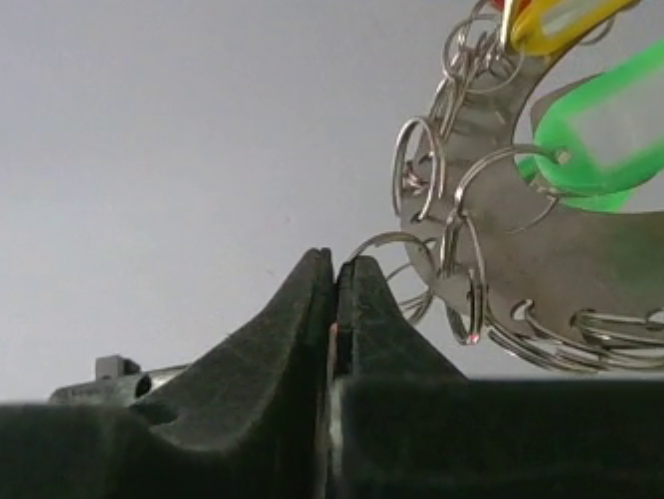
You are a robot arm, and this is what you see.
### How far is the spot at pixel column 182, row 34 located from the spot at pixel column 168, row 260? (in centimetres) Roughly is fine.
21 centimetres.

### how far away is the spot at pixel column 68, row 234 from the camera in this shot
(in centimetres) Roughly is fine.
77 centimetres.

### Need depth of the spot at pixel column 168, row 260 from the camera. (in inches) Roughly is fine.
30 inches.

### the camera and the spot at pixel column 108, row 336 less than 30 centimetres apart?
No.

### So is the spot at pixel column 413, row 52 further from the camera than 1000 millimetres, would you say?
No.

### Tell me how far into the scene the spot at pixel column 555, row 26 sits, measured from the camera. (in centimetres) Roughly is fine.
18 centimetres.

